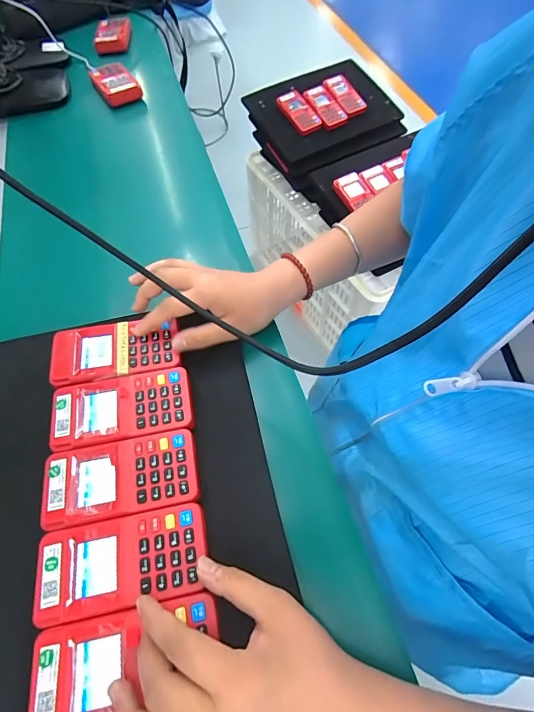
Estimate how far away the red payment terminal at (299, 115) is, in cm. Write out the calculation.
Edge pixels: (284, 94), (314, 131)
True span ≈ 11.8 cm
Span in the image = √((314 - 284)² + (131 - 94)²) = 48 px
Focal length ≈ 380 px
Depth = focal length × true span / span in the image = 380 × 11.8 / 48 = 93.4 cm
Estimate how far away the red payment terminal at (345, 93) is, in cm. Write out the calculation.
Edge pixels: (331, 77), (360, 113)
True span ≈ 11.6 cm
Span in the image = √((360 - 331)² + (113 - 77)²) = 46 px
Depth = focal length × true span / span in the image = 380 × 11.6 / 46 = 95.8 cm
